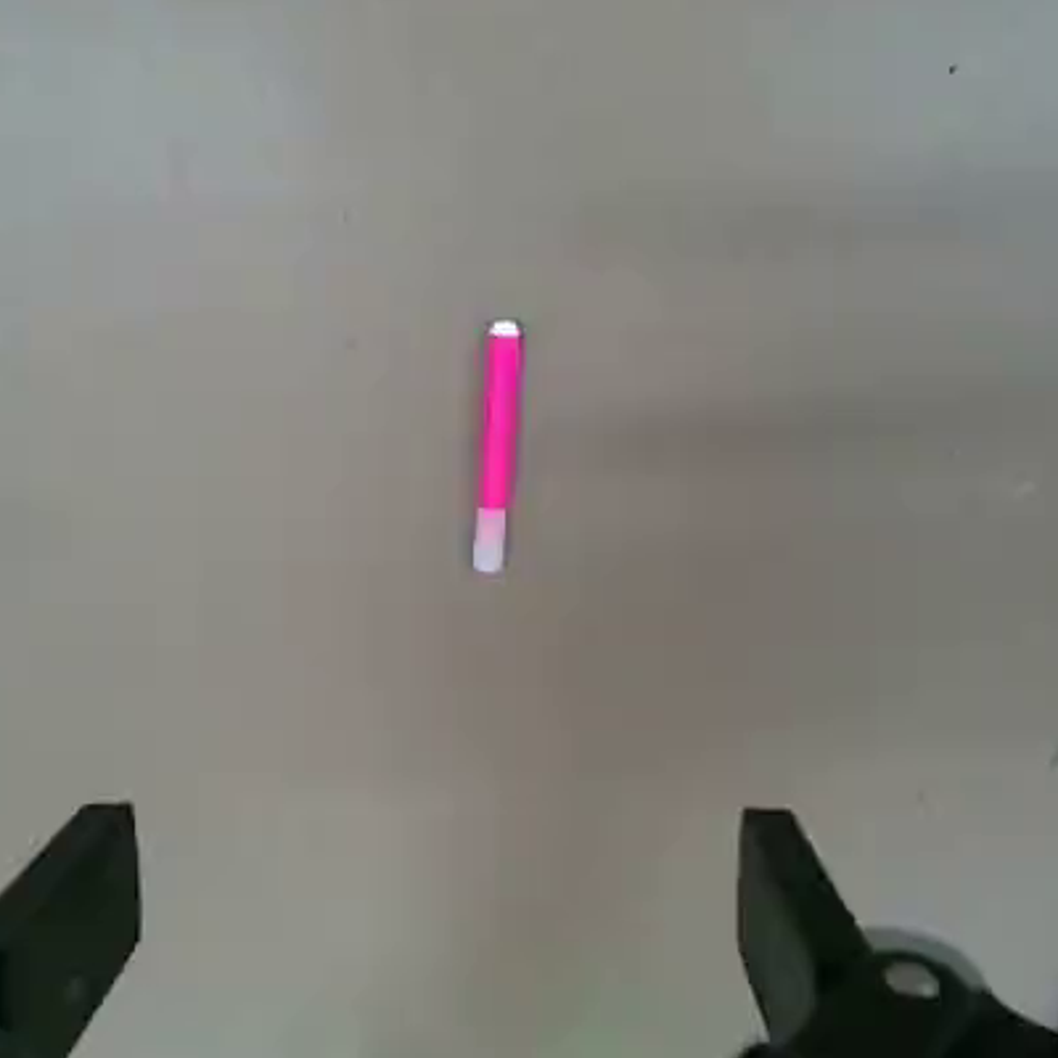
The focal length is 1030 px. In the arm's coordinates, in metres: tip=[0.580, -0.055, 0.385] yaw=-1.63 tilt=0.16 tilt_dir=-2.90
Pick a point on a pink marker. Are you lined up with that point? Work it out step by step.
Pink marker: at (503, 371)
Spot straight below the gripper: (459, 382)
Error right in the image: about 0.023 m
Error up in the image: about 0.006 m
Image right, in the arm's axes = (cos(yaw), sin(yaw)) = (cos(-1.63), sin(-1.63)) = (-0.059, -0.998)
Image up, in the arm's axes = (-sin(yaw), cos(yaw)) = (0.998, -0.059)
Move = error right * image right + error up * image up = 0.023 * (-0.059, -0.998) + 0.006 * (0.998, -0.059) = (0.005, -0.023) m
Target = tip + move = (0.580, -0.055) + (0.005, -0.023) = (0.585, -0.078) m
Distance to move = sqrt(0.005^2 + (-0.023)^2) = 0.024 m
Lined up (within 0.02 m)? 0.024 >= 0.02, so no
